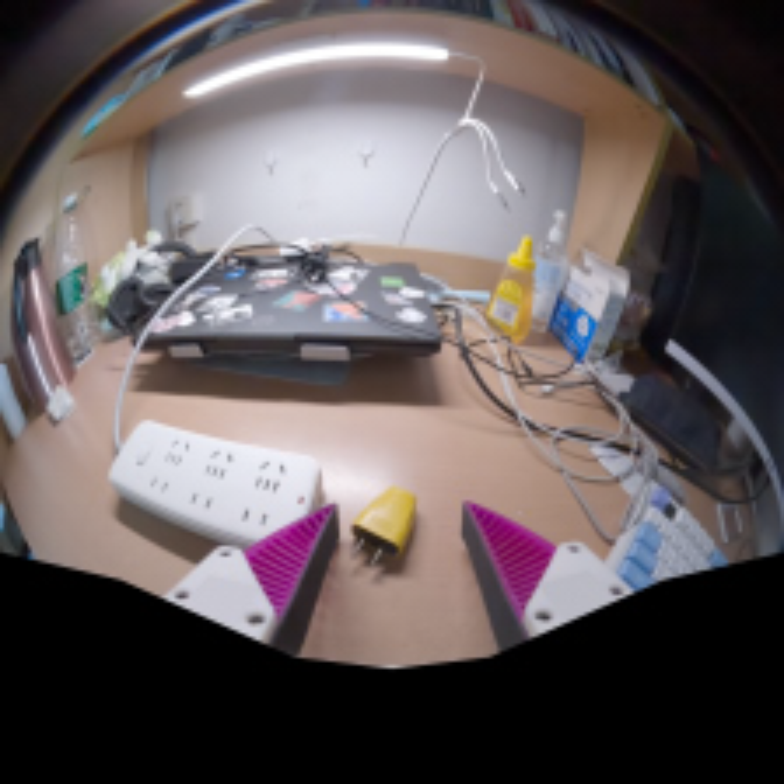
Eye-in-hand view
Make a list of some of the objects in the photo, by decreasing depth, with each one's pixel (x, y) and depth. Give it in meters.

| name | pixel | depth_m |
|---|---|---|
| clear pump bottle | [551, 264] | 0.389 |
| yellow glue bottle | [509, 309] | 0.386 |
| blue and white box | [589, 309] | 0.363 |
| black laptop with stickers | [267, 309] | 0.302 |
| yellow plug adapter | [386, 523] | 0.173 |
| white power strip | [222, 491] | 0.168 |
| white power strip | [225, 589] | 0.071 |

